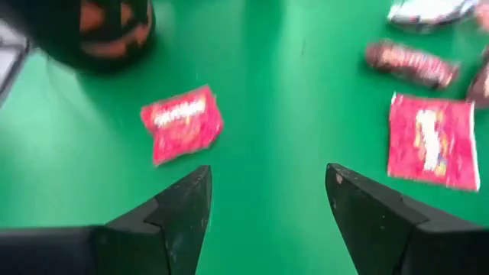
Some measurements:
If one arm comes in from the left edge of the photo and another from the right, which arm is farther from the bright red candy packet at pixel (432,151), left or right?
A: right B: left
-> B
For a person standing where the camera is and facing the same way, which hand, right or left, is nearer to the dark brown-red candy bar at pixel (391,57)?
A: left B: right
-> B
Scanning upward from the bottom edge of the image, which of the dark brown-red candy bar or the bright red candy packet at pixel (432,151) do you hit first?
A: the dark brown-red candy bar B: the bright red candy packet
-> B
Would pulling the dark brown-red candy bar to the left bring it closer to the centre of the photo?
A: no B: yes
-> B
